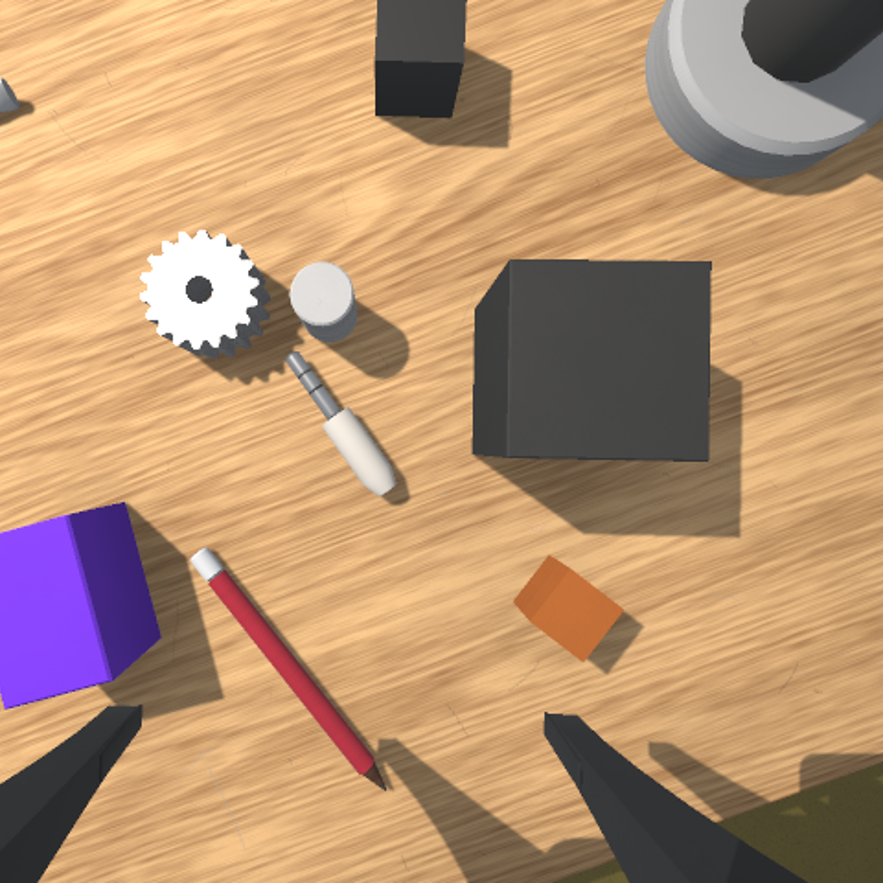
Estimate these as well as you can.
* **jaw tip to the cube near (418, 57) distance:** 0.21 m.
* **the cube near (595, 361) distance from fingertips:** 0.12 m.
* **horizontal and vertical end effector correction for the gear near (192, 284):** 0.06 m left and 0.12 m up.
* **the cube near (567, 607) horizontal side vs hand:** Right.
* **the pen near (287, 665) lateral position vs fingertips:** 0.02 m left.
